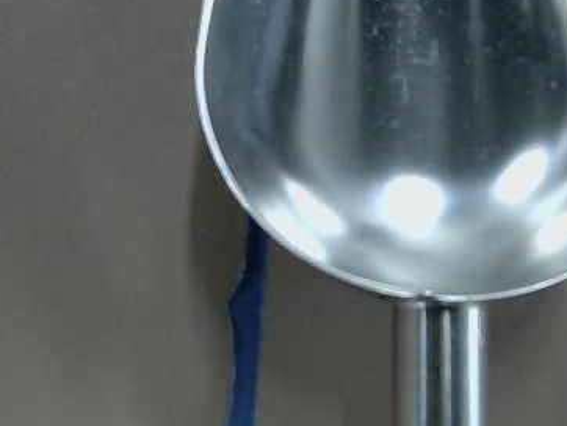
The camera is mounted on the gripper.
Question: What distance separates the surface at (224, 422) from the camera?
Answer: 18.6 cm

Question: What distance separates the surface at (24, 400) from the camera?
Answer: 18.8 cm

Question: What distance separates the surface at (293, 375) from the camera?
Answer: 18.5 cm

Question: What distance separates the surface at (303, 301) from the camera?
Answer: 18.6 cm

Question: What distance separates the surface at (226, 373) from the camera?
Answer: 18.6 cm

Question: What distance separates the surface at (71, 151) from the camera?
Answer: 19.1 cm

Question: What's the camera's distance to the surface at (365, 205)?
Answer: 15.2 cm

